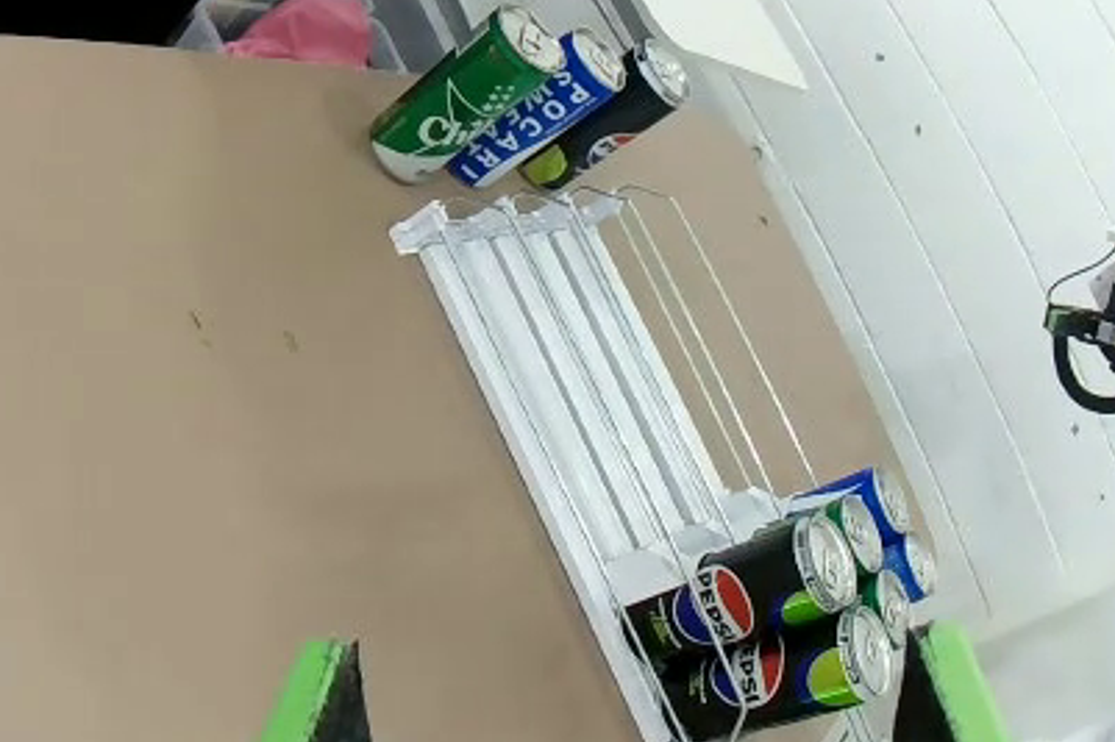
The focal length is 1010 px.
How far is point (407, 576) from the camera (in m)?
0.506
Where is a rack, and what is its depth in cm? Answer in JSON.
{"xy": [629, 434], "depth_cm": 69.7}
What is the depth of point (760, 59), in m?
1.500
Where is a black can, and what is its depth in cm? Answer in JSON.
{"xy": [654, 93], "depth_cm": 68.9}
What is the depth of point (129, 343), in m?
0.443
